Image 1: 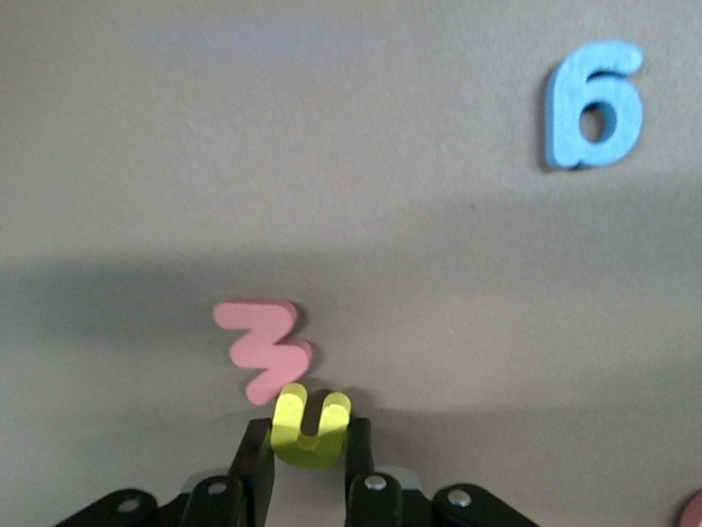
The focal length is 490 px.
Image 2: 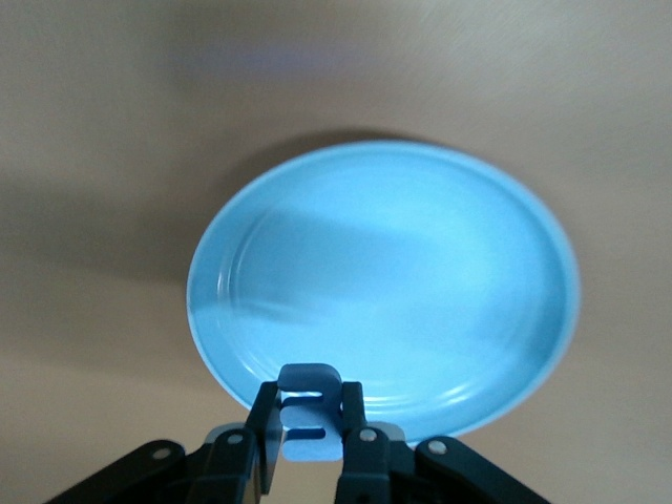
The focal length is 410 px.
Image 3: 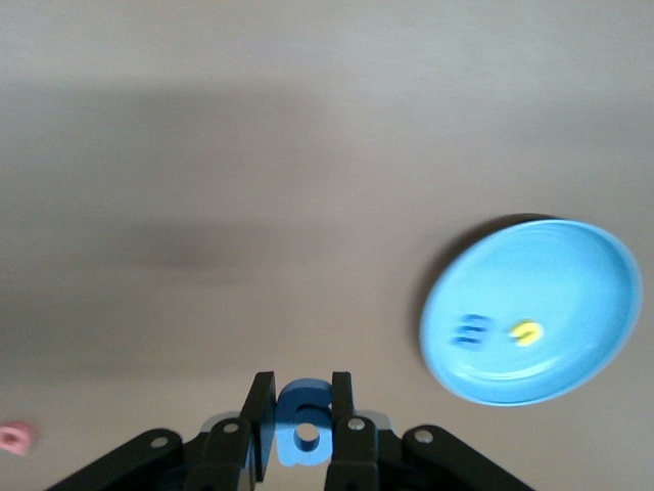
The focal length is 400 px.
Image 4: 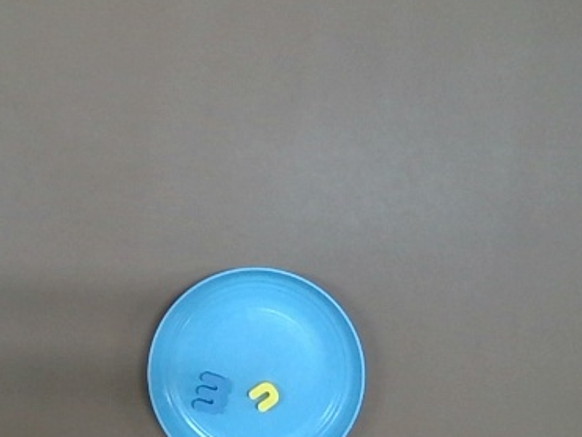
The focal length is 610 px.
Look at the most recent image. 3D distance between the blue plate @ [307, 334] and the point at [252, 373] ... 6.3 centimeters
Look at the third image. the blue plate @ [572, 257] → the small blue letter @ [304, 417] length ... 31.1 centimeters
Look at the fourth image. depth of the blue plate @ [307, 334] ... 55.9 centimeters
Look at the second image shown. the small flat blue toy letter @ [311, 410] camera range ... 14.7 centimeters
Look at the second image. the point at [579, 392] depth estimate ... 25.8 centimeters
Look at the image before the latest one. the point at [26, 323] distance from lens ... 35.3 centimeters
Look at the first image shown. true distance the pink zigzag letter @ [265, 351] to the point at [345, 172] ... 6.2 centimeters
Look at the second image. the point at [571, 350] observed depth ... 24.1 centimeters
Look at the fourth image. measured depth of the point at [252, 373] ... 55.7 centimeters
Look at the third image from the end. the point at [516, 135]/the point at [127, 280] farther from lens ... the point at [127, 280]
